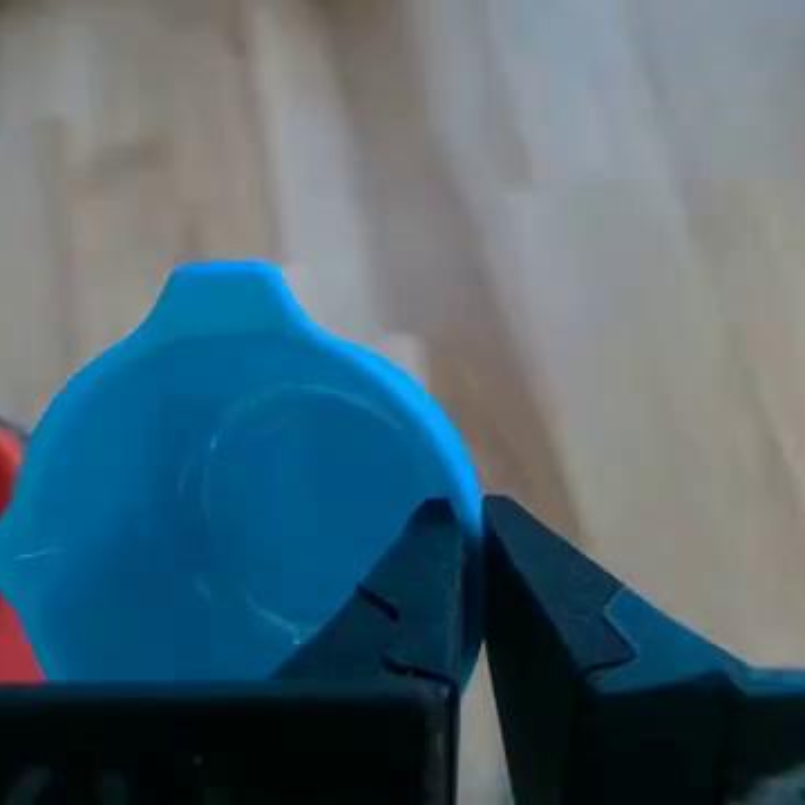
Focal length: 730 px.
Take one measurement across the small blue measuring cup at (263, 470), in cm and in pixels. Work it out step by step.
Physical span ≈ 6.7 cm
Edges: (20, 473), (472, 469)
Apparent span = √((472 − 20)² + (473 − 469)²) = 452 px
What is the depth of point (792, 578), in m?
0.24
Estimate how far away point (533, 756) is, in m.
0.07
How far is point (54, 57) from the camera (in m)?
0.33
